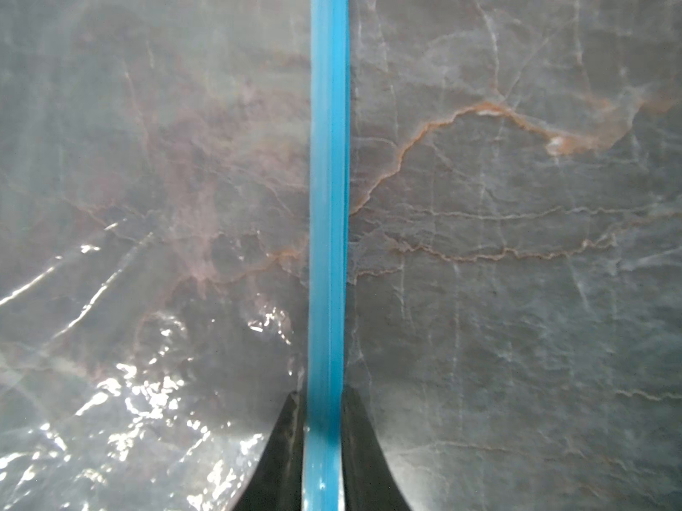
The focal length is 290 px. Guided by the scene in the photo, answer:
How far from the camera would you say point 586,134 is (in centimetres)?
10.0

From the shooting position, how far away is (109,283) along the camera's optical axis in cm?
9.3

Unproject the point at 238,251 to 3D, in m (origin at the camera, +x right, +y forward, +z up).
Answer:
(-0.035, 0.095, 0.002)

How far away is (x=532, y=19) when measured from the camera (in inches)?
3.81

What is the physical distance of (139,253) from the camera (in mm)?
93

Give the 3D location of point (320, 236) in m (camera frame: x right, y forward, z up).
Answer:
(-0.007, 0.095, 0.006)

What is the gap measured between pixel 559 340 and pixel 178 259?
0.131 meters

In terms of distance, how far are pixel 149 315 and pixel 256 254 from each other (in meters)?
0.042

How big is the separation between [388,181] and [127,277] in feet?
0.309

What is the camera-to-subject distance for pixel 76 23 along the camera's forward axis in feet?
0.289

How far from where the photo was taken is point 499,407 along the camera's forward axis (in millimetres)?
102

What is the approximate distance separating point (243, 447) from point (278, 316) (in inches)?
1.76

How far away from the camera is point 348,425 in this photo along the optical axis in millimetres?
79

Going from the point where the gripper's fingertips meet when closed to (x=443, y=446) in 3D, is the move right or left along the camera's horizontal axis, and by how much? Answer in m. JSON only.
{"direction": "right", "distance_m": 0.042}

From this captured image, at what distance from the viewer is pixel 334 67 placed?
0.093 meters

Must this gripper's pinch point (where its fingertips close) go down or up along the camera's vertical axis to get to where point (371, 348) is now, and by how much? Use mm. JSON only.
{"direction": "up", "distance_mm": 18}

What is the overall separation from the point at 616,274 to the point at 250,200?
4.88 inches

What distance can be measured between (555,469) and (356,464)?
0.081 meters

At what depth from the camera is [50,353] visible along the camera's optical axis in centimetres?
9.3

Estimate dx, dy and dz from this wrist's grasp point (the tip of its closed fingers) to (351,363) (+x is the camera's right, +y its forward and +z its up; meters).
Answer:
(0.010, 0.003, 0.013)

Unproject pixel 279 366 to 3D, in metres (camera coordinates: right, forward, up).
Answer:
(-0.021, 0.098, -0.036)

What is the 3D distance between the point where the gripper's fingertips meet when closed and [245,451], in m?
0.030
